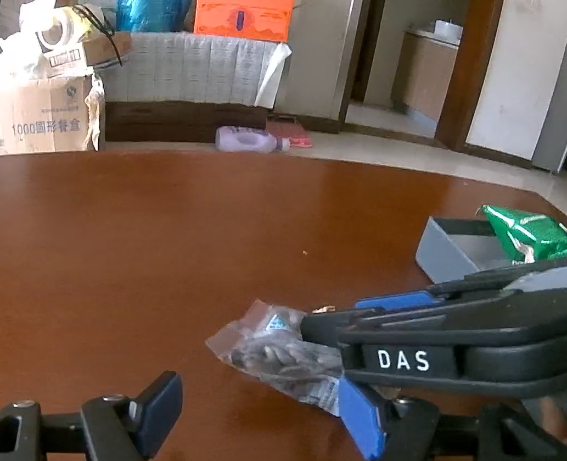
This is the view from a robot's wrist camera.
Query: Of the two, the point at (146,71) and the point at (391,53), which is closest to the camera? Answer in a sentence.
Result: The nearer one is the point at (146,71).
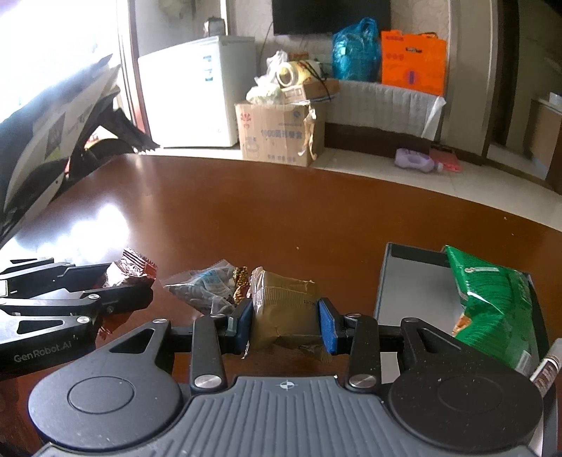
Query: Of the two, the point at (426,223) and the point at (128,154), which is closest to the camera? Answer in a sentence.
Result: The nearer one is the point at (426,223).
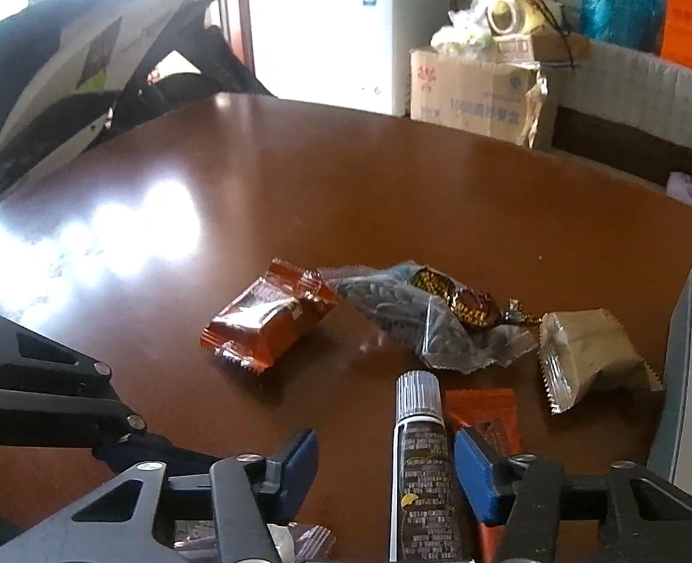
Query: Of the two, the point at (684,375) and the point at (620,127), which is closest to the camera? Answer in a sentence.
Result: The nearer one is the point at (684,375).
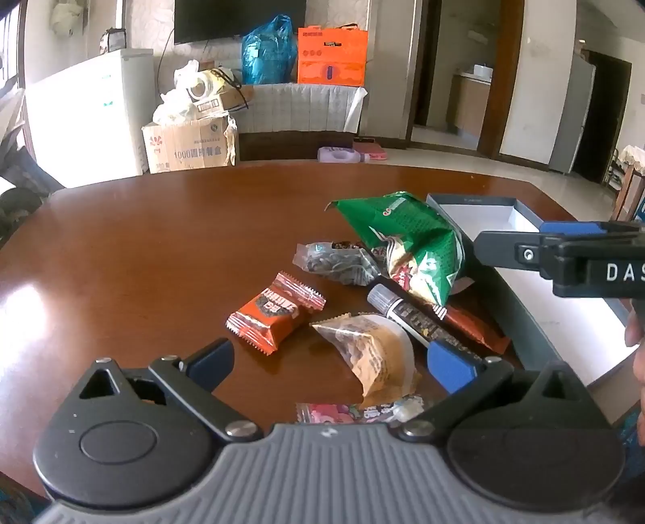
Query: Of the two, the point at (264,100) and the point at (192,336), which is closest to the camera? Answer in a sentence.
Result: The nearer one is the point at (192,336).
